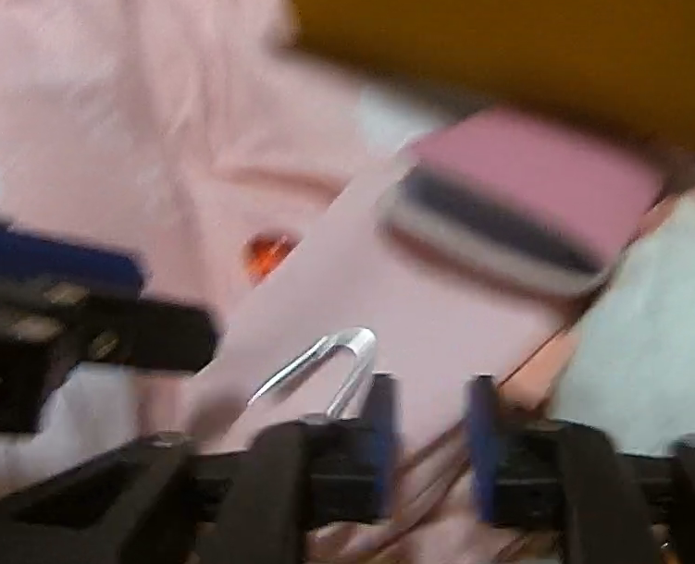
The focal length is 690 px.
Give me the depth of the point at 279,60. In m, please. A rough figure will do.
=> about 0.29 m
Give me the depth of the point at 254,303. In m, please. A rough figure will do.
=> about 0.22 m
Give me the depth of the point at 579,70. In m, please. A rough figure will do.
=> about 0.22 m
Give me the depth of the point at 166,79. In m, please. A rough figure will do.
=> about 0.29 m
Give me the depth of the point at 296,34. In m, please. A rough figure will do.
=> about 0.29 m
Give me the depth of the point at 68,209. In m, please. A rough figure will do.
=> about 0.21 m
